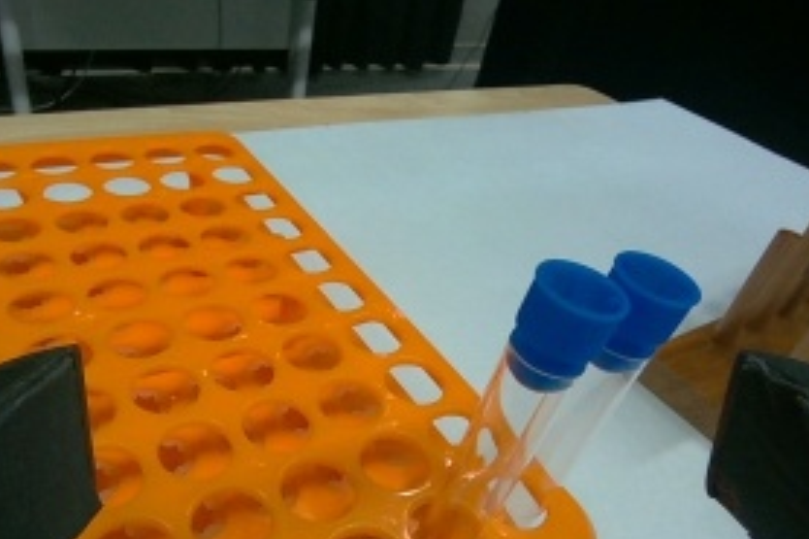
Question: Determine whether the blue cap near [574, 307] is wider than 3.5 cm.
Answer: No

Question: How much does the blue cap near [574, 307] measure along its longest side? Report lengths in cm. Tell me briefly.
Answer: Around 2.3 cm, longest side.

